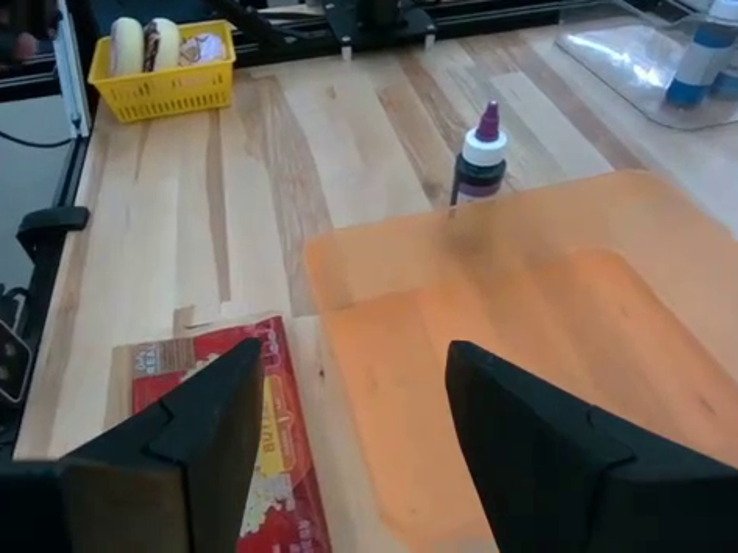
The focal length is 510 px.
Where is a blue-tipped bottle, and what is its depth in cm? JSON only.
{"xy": [706, 55], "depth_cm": 47.9}
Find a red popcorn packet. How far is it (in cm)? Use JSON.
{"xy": [283, 520], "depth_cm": 26.2}
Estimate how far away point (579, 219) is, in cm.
37.2
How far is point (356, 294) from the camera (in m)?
0.369
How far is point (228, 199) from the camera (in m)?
0.467
